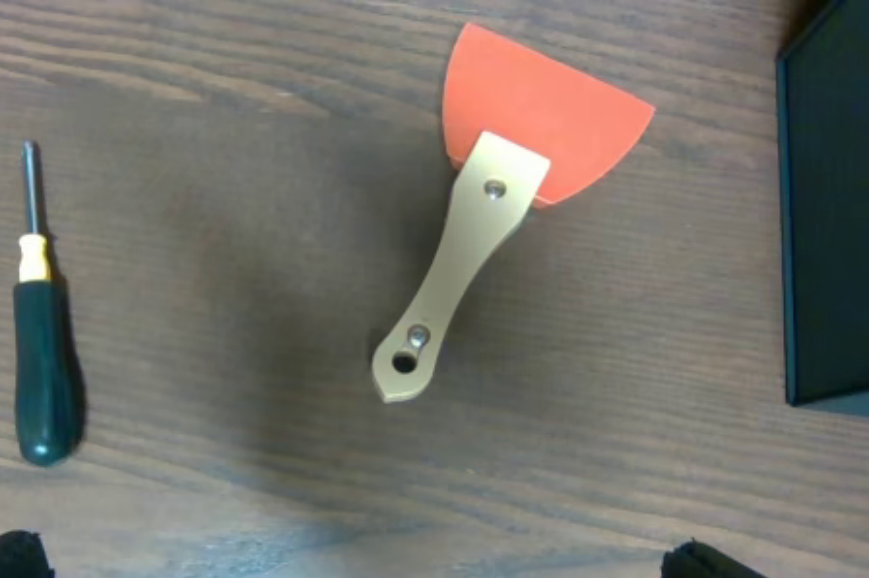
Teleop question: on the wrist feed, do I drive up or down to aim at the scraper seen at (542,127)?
up

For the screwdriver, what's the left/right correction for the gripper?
left by 12.4 cm

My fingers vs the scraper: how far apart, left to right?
right by 8.4 cm

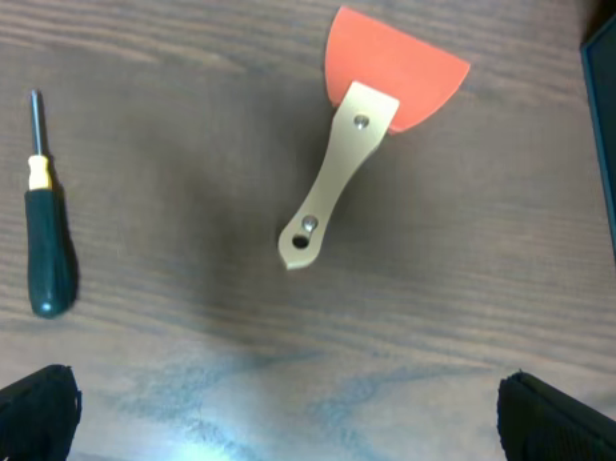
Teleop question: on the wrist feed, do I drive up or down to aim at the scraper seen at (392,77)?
up

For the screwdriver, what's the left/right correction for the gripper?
left by 13.4 cm

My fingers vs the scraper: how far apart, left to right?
right by 6.8 cm

